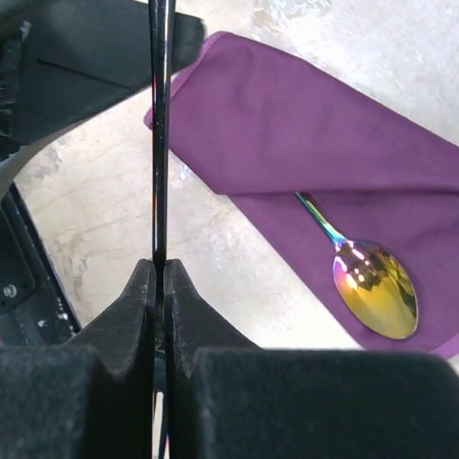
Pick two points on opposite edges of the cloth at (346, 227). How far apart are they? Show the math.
Real span ≈ 12.6 cm
Edges: (312, 291), (406, 119)
Span in pixels = √((406 − 312)² + (291 − 119)²) = 196 px
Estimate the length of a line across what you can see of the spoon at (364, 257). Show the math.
Real span ≈ 3.6 cm
Edges: (333, 275), (383, 247)
Span in pixels = √((383 − 333)² + (275 − 247)²) = 57 px
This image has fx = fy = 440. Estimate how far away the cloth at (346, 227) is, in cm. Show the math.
Distance = focal length × real span / span in pixels = 440 × 12.6 / 196 = 28.3 cm
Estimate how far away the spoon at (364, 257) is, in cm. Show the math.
Distance = focal length × real span / span in pixels = 440 × 3.6 / 57 = 27.8 cm
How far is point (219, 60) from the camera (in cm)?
31.9
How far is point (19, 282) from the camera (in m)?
0.463
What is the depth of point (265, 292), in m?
0.335
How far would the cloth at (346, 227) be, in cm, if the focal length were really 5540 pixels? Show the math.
Distance = focal length × real span / span in pixels = 5540 × 12.6 / 196 = 356.1 cm
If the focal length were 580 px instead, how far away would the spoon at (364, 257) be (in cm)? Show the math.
Distance = focal length × real span / span in pixels = 580 × 3.6 / 57 = 36.6 cm
